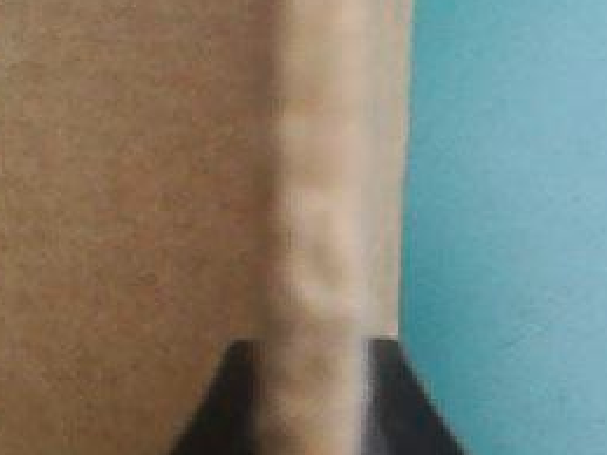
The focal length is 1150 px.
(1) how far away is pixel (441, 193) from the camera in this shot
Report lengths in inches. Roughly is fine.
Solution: 15
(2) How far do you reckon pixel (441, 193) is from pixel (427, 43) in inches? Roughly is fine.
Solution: 2
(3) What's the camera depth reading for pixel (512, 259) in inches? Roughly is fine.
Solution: 15
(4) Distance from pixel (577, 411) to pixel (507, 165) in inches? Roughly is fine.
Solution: 3
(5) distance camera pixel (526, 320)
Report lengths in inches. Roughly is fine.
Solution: 15
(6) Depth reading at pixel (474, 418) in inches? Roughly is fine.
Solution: 15
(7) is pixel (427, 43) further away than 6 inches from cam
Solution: Yep.
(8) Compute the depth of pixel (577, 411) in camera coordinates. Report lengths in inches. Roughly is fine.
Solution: 14
